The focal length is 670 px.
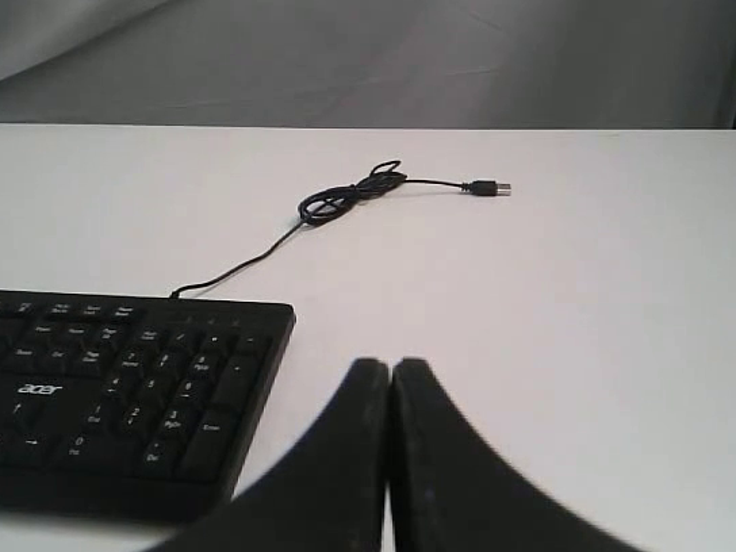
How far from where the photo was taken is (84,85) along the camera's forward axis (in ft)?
3.856

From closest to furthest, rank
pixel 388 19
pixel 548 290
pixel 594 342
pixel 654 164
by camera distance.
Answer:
pixel 594 342, pixel 548 290, pixel 654 164, pixel 388 19

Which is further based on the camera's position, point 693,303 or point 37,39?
point 37,39

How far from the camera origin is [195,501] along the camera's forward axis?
0.291 meters

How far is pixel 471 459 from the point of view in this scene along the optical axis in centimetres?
8.1

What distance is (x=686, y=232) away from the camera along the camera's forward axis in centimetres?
49.9

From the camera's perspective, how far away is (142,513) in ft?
0.952

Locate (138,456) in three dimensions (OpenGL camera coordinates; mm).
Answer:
(-103, -81, -306)

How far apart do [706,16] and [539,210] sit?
0.709m

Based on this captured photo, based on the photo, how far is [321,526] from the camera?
6.4cm

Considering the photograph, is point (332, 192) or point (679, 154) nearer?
point (332, 192)

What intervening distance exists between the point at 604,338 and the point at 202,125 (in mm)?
958

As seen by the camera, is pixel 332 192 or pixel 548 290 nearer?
pixel 548 290

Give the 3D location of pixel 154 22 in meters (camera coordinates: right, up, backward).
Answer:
(-0.350, 0.418, -1.099)

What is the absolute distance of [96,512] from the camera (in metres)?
0.295

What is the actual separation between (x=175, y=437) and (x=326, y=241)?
22.1cm

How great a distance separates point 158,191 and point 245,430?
0.322 meters

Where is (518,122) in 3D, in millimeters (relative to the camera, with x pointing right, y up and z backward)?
(260, 265, -1138)

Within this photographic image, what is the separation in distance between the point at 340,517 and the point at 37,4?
1.257 m

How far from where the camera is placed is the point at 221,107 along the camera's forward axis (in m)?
1.177

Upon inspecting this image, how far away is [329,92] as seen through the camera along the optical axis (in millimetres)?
1145

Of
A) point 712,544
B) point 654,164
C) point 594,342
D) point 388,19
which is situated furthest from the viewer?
point 388,19

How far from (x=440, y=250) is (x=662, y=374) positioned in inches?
6.88
